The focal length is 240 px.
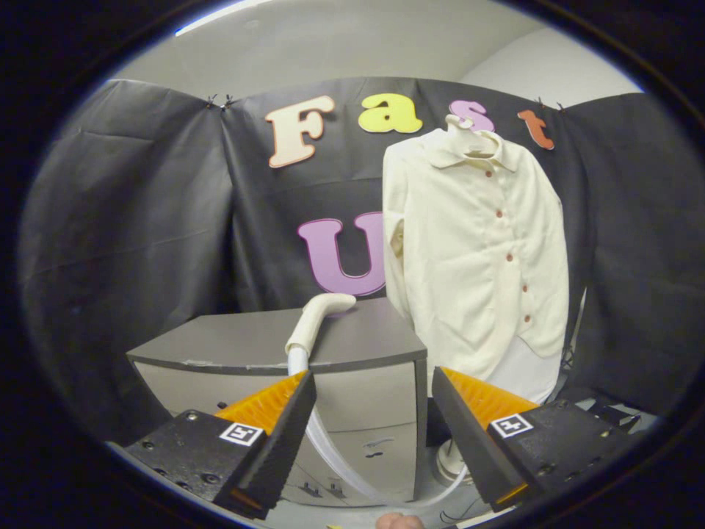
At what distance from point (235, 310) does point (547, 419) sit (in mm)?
817

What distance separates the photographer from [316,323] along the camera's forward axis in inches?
13.40

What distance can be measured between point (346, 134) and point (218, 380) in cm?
83.4

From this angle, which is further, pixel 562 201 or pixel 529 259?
pixel 562 201

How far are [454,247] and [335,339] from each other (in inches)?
10.62

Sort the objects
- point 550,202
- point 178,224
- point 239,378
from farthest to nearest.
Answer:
point 178,224, point 550,202, point 239,378

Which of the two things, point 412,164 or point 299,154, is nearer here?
point 412,164

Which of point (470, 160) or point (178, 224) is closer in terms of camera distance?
point (470, 160)

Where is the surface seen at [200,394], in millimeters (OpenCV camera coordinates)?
(-247, 225, 266)

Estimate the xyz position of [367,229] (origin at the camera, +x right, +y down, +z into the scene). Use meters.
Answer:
(0.046, -0.127, 0.751)

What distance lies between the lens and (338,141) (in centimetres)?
70.6

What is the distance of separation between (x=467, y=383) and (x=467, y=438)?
42 mm

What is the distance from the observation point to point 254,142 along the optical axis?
2.323 feet

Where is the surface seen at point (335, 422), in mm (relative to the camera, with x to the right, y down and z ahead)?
(-31, 251, 266)

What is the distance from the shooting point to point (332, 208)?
0.74 metres

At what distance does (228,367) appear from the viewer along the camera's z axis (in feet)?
0.85

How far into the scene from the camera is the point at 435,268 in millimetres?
399

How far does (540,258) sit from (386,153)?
41.1 centimetres

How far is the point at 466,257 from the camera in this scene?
0.40 m

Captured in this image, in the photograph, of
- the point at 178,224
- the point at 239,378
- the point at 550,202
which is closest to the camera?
the point at 239,378

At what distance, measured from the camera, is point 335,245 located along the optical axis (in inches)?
30.03

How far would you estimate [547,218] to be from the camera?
0.39 meters

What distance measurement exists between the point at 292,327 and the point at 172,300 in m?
0.40
